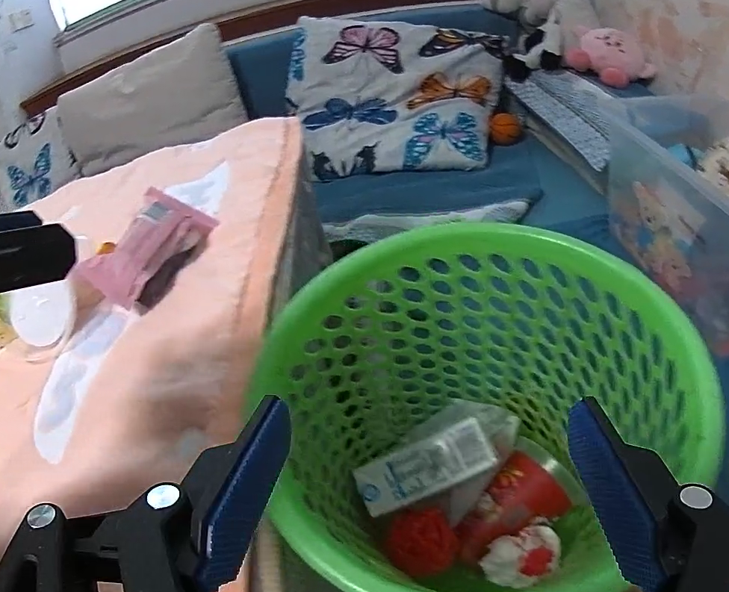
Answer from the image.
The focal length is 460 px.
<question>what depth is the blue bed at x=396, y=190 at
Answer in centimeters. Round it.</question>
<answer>103 centimeters.</answer>
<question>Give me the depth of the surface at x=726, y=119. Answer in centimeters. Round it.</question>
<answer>63 centimeters.</answer>
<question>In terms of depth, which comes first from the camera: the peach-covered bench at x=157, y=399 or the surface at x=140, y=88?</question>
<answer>The peach-covered bench at x=157, y=399.</answer>
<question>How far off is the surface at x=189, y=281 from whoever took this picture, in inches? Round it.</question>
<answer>14 inches.</answer>
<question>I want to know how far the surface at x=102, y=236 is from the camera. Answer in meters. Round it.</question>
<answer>0.47 meters.</answer>
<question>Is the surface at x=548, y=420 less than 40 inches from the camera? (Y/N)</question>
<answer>Y.</answer>
